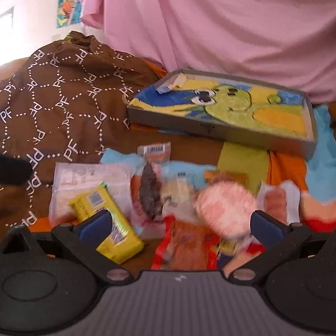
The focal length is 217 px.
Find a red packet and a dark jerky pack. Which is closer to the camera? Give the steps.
Red packet: pixel (188, 244), depth ≈ 21.3 cm
Dark jerky pack: pixel (150, 191), depth ≈ 29.0 cm
Depths: 21.3 < 29.0
Closer to the camera: red packet
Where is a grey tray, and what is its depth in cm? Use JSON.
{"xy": [208, 130], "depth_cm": 35.7}
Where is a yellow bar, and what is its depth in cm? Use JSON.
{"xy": [128, 245], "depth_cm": 22.0}
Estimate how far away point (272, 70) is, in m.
0.484
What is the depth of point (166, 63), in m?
0.558
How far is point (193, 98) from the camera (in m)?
0.496
